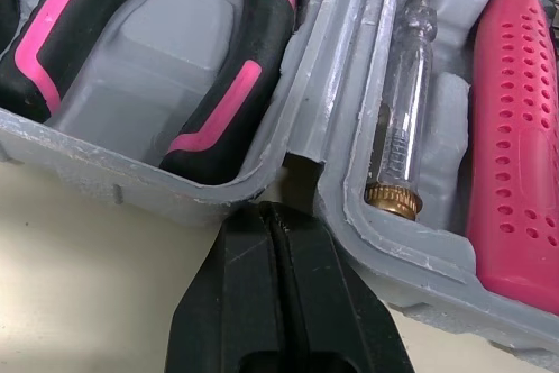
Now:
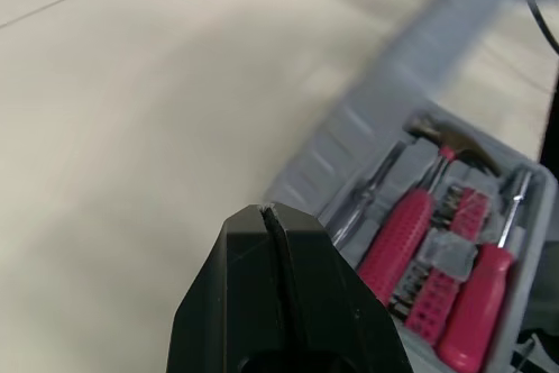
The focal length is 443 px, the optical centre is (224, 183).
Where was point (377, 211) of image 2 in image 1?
[451, 51]
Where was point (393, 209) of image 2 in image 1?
[479, 39]
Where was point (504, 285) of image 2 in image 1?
out of view
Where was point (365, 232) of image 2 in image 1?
[445, 102]
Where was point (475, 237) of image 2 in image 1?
out of view
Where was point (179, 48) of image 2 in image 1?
out of view
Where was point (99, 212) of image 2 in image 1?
out of view
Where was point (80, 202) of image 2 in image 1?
out of view
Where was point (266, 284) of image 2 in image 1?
on the gripper
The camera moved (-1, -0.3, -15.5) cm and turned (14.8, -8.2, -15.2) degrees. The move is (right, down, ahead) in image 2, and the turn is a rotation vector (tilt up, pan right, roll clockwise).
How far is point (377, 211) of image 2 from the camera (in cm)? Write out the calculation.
In image 1: (451, 51)
Lens distortion: small
With the camera's turn undone = (451, 51) rotated by (-14.8, 8.2, 15.2) degrees = (544, 238)
Shift in x = 544 - 377 = 167 px
Pixels from centre = 544 - 224 = 320 px
Depth = (focal length * move right - pixels from centre * move ahead) / shift = (443 * (-1) - 320 * (-15.5)) / 167 = (-443 - (-4960)) / 167 = 4517 / 167 = 27.0 cm
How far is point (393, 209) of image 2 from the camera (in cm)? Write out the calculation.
In image 1: (479, 39)
Lens distortion: small
With the camera's turn undone = (479, 39) rotated by (-14.8, 8.2, 15.2) degrees = (578, 233)
Shift in x = 578 - 393 = 185 px
Pixels from centre = 578 - 224 = 354 px
Depth = (focal length * move right - pixels from centre * move ahead) / shift = (443 * (-1) - 354 * (-15.5)) / 185 = (-443 - (-5487)) / 185 = 5044 / 185 = 27.3 cm
